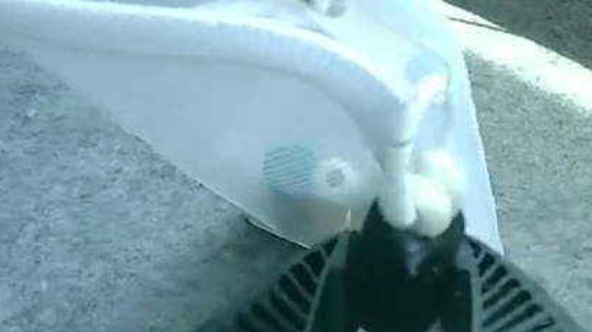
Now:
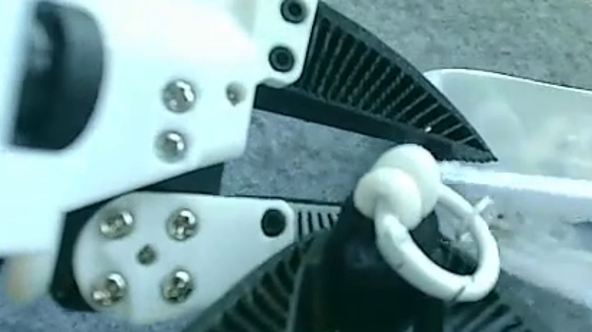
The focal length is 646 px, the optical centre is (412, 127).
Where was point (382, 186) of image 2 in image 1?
moved
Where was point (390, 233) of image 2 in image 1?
moved
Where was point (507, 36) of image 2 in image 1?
[587, 224]
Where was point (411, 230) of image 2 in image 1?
moved
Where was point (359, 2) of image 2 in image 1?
hidden
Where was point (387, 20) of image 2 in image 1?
hidden
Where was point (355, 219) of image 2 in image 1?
on the gripper
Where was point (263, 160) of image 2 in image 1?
out of view
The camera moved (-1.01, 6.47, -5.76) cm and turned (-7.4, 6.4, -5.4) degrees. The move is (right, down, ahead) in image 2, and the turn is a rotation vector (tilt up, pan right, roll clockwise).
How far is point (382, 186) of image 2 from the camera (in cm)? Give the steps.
Match in image 1: it moved, so can't triangulate
Depth by eye ≈ 11.6 cm
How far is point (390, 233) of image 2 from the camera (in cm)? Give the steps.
Match in image 1: it moved, so can't triangulate
Depth by eye ≈ 11.1 cm
